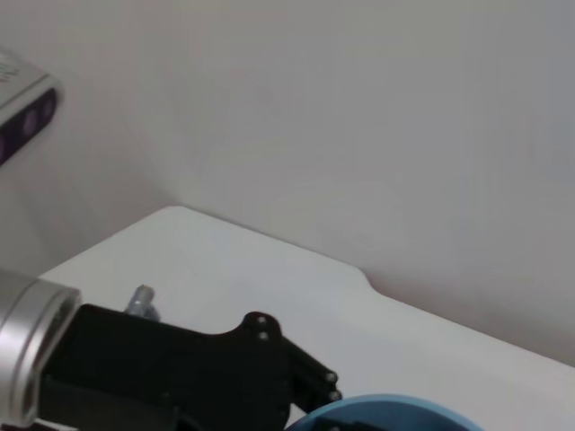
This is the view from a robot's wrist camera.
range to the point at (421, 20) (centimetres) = 36.8
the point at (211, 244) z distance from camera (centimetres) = 68.5
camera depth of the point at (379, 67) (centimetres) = 41.5
